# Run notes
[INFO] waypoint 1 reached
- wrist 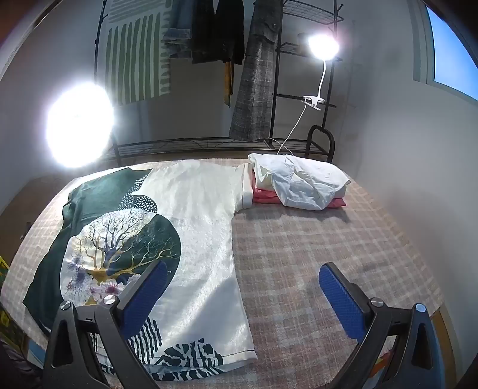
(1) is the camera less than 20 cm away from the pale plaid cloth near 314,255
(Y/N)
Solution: N
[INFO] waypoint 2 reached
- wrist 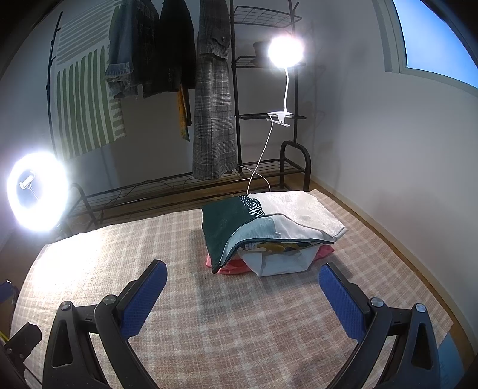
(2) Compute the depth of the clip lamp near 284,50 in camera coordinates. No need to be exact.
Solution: Roughly 49 cm
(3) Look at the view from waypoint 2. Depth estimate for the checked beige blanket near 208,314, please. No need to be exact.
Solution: Roughly 29 cm
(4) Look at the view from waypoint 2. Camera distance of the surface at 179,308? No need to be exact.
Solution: Roughly 30 cm
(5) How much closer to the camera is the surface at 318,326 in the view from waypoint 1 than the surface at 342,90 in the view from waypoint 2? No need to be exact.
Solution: 68 cm
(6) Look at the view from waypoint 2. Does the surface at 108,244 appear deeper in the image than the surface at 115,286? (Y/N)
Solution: Y
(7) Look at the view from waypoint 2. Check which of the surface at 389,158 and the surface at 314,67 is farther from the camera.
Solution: The surface at 314,67
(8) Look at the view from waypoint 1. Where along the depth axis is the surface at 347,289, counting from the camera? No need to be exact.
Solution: Roughly 8 cm
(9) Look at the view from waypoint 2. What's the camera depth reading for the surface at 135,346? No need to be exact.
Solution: Roughly 22 cm
